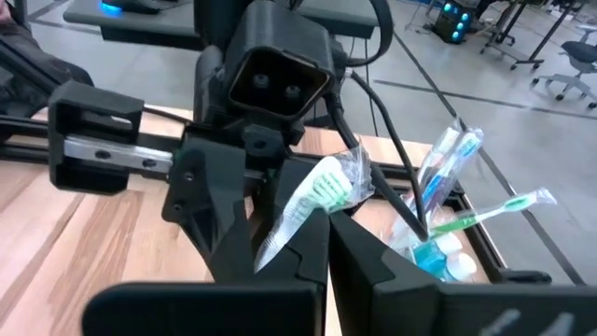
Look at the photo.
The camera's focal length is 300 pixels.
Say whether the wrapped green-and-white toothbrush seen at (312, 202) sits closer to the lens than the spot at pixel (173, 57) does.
Yes.
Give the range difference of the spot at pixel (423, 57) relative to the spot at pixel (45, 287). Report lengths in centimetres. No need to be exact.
About 338 cm.
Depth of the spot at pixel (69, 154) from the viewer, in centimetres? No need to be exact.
About 14 cm.
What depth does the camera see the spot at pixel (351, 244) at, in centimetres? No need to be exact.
About 8 cm.
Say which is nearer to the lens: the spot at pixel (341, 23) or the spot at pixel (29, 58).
The spot at pixel (29, 58).
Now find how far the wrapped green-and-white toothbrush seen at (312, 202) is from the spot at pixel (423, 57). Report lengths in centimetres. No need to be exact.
About 414 cm.
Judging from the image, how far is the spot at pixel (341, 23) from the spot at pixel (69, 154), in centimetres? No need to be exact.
About 81 cm.
